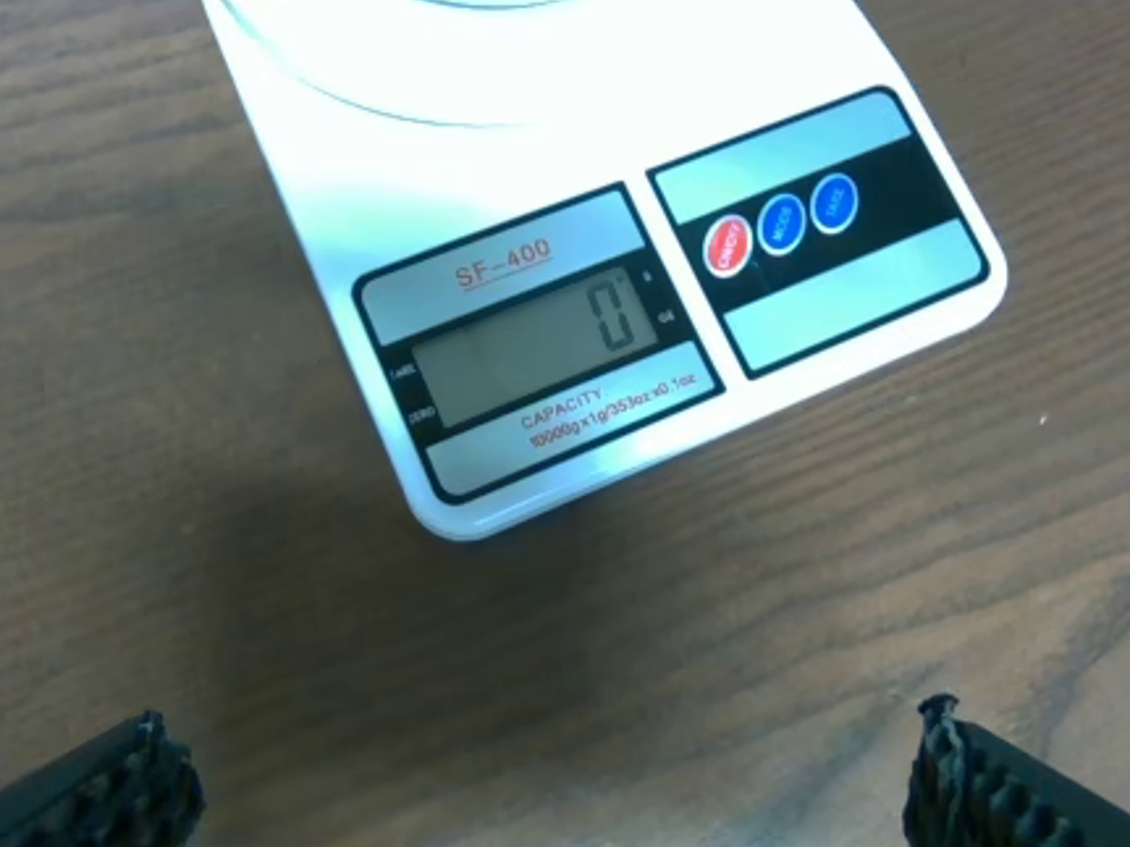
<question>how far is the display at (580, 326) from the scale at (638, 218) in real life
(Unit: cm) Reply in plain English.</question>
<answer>The estimated distance from the display at (580, 326) to the scale at (638, 218) is 3.0 cm.</answer>
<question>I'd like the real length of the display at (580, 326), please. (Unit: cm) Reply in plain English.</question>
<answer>The longest side of the display at (580, 326) is approximately 5.1 cm.</answer>
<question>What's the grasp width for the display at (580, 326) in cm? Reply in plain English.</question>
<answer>The real width of the display at (580, 326) is roughly 1.9 cm.</answer>
